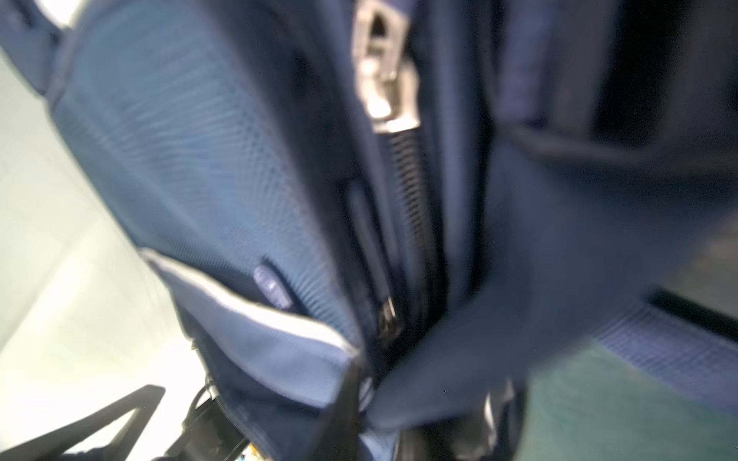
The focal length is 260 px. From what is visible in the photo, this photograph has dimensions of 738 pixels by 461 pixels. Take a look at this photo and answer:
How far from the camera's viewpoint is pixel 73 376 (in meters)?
0.472

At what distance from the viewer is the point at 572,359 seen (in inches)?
3.73

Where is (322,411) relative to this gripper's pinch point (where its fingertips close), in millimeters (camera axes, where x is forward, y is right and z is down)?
(37, -27, 39)

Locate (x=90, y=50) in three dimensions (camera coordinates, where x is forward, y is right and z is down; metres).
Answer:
(0.070, -0.078, -0.044)

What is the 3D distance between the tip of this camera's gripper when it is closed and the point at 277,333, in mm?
48

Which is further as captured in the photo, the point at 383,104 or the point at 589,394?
the point at 589,394

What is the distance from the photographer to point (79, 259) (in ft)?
1.548

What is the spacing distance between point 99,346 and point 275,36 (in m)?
0.732

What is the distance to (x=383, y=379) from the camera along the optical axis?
0.090m

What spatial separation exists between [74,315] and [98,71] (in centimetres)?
65.2

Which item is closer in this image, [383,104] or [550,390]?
[383,104]

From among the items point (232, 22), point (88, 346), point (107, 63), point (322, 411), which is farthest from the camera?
point (88, 346)

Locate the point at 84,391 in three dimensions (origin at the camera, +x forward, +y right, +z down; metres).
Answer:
(0.483, -0.551, 0.293)

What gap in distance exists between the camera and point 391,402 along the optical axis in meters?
0.077

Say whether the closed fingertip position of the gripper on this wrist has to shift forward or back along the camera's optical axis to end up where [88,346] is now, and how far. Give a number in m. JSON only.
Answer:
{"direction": "forward", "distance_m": 0.394}

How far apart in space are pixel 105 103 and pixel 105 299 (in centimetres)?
64.1

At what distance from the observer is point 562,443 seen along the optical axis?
0.121m

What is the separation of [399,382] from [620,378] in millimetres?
75

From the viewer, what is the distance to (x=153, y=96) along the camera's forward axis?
0.216ft

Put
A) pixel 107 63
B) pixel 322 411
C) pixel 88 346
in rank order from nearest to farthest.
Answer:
1. pixel 107 63
2. pixel 322 411
3. pixel 88 346

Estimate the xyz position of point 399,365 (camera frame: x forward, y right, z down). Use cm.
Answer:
(8.6, 0.7, 4.4)

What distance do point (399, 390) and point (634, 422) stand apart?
9.0 centimetres

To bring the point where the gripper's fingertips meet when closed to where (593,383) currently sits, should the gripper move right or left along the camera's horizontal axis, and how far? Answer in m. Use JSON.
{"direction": "right", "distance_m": 0.080}

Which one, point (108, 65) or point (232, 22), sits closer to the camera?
point (232, 22)

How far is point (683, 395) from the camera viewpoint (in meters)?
0.077

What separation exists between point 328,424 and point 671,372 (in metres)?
0.098

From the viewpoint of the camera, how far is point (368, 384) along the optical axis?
0.293ft
